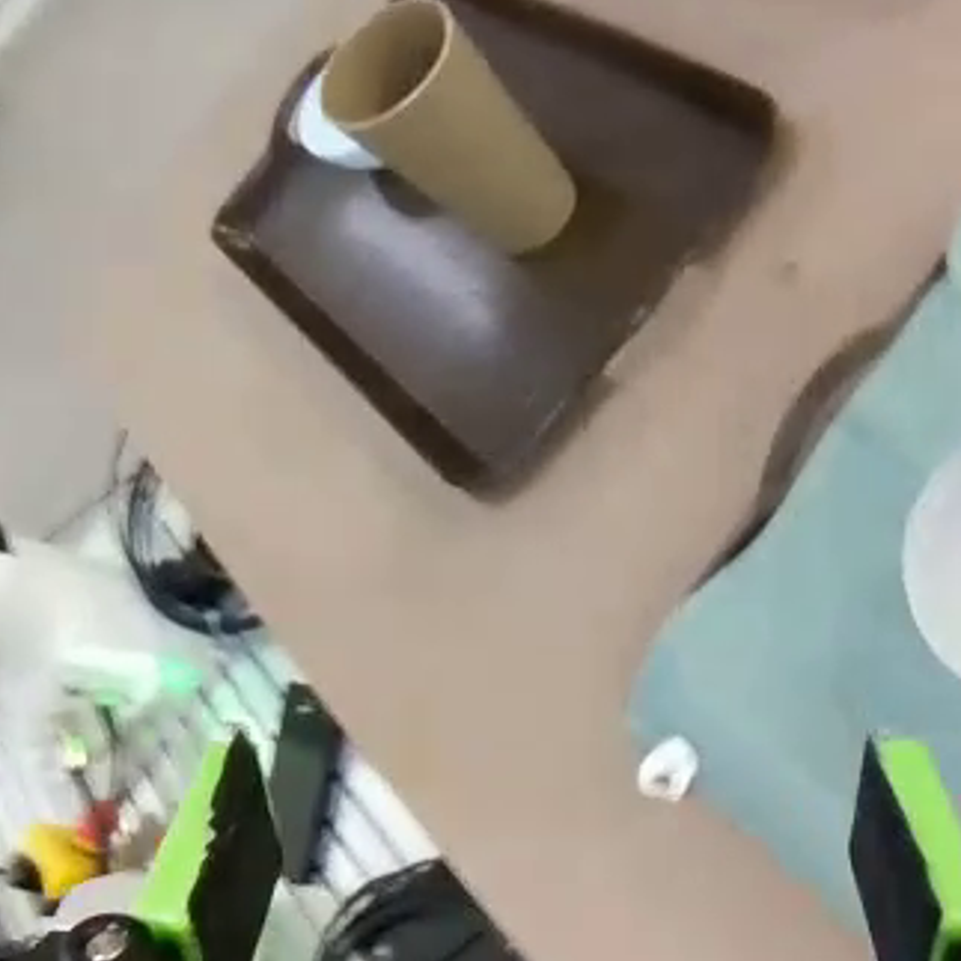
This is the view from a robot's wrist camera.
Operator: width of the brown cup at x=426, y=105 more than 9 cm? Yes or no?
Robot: no
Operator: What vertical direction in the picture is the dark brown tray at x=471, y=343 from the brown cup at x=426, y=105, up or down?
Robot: down
